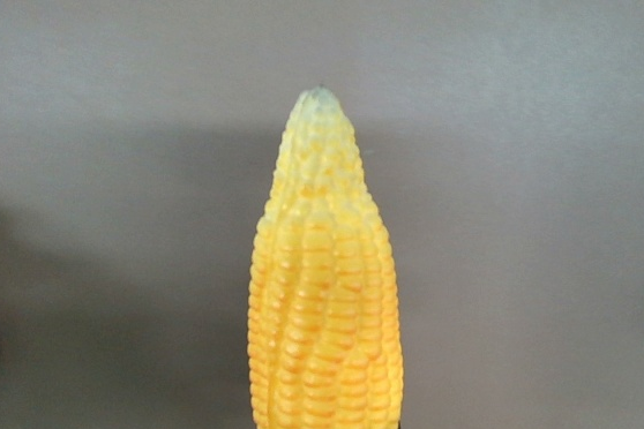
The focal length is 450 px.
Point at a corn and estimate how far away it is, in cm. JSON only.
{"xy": [324, 323], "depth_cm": 11.1}
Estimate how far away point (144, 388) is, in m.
0.379
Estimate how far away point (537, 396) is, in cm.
34.4
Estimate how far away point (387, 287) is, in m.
0.117
